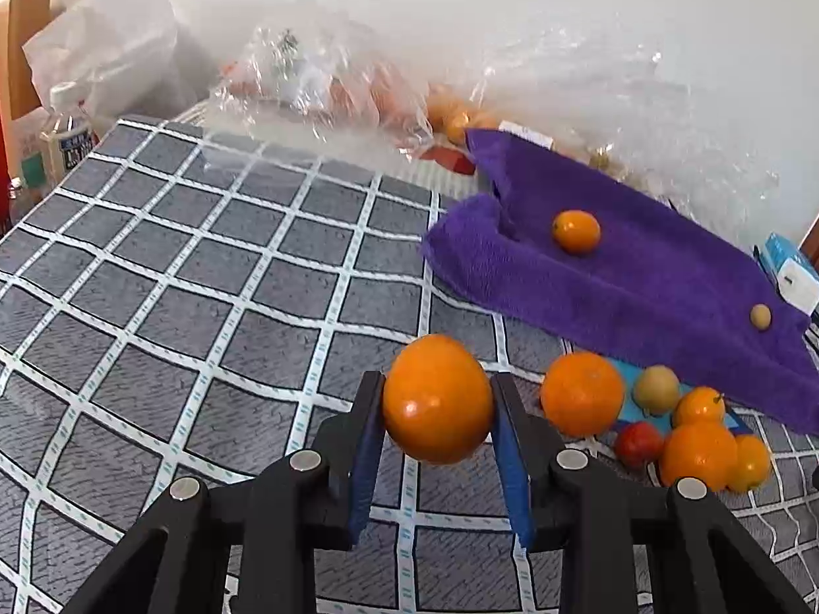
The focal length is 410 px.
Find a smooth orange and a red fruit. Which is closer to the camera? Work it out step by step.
Smooth orange: at (436, 416), depth ≈ 9.8 cm
Red fruit: at (639, 445), depth ≈ 15.7 cm
Compare the depths: 9.8 < 15.7
Closer: smooth orange
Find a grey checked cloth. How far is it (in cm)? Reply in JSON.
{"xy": [193, 325], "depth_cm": 15.0}
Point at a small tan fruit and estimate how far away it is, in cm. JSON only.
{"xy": [759, 317], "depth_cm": 30.4}
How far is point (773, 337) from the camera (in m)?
0.291
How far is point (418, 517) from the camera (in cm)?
12.2
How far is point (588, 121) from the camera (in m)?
0.424
